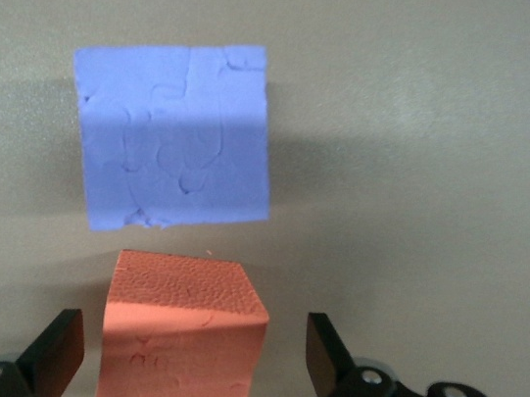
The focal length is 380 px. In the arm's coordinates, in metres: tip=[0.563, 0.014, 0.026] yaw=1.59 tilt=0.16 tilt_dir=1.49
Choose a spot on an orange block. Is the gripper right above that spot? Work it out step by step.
Orange block: at (183, 343)
Where the gripper would land: (195, 334)
Offset right in the image ≈ -0.007 m
Offset up in the image ≈ 0.010 m (measured in the arm's xy plane; from this camera angle, the point appears below the landing spot)
Image right, in the arm's axes = (cos(yaw), sin(yaw)) = (cos(1.59), sin(1.59)) = (-0.019, 1.000)
Image up, in the arm's axes = (-sin(yaw), cos(yaw)) = (-1.000, -0.019)
Move = offset right × image right + offset up × image up = -0.007 × (-0.019, 1.000) + 0.010 × (-1.000, -0.019) = (-0.010, -0.007) m
Goal = tip + move = (0.563, 0.014) + (-0.010, -0.007) = (0.553, 0.007) m
Length of the move = √((-0.010)² + (-0.007)²) = 0.012 m
Lined up (within 0.02 m)? 0.012 < 0.02, so yes
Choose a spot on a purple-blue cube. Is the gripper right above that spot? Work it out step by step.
Purple-blue cube: at (172, 138)
Where the gripper would land: (195, 334)
Offset right in the image ≈ -0.008 m
Offset up in the image ≈ 0.083 m
Image right, in the arm's axes = (cos(yaw), sin(yaw)) = (cos(1.59), sin(1.59)) = (-0.019, 1.000)
Image up, in the arm's axes = (-sin(yaw), cos(yaw)) = (-1.000, -0.019)
Move = offset right × image right + offset up × image up = -0.008 × (-0.019, 1.000) + 0.083 × (-1.000, -0.019) = (-0.083, -0.010) m
Goal = tip + move = (0.563, 0.014) + (-0.083, -0.010) = (0.480, 0.004) m
Length of the move = √((-0.083)² + (-0.010)²) = 0.084 m
Lined up (within 0.02 m)? 0.084 ≥ 0.02, so no
